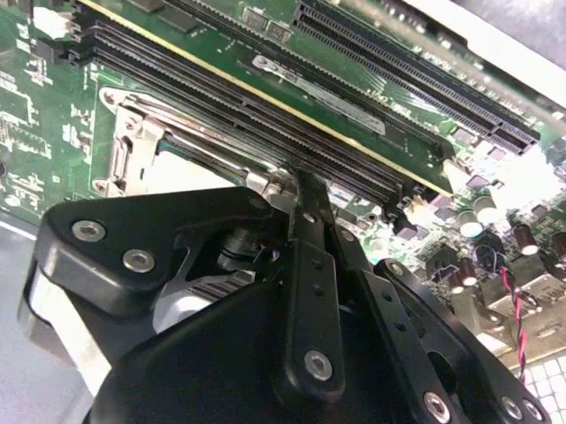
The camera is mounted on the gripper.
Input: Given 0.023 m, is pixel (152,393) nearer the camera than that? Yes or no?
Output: no
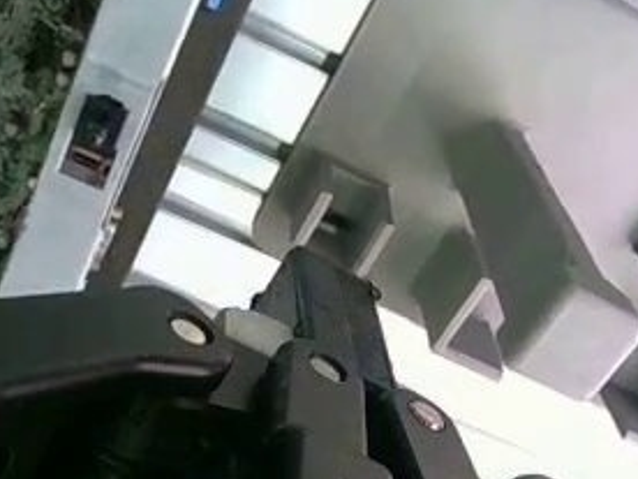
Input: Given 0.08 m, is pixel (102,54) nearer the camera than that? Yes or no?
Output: no
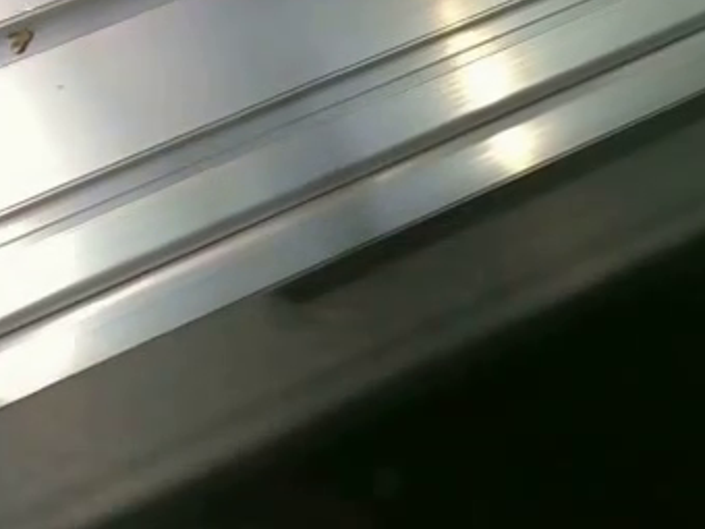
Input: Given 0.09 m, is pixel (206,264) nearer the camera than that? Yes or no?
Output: no
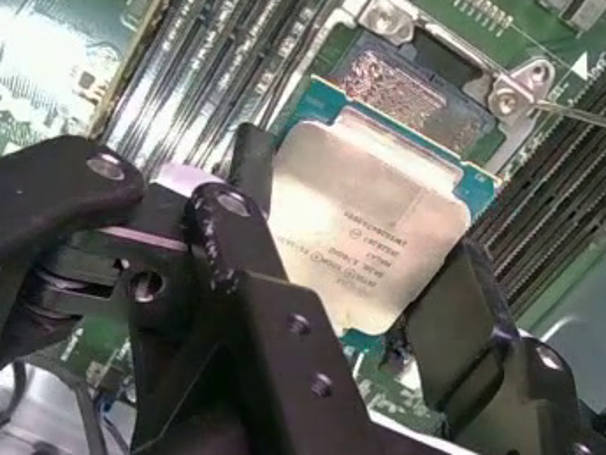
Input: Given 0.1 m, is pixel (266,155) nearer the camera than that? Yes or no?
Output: no
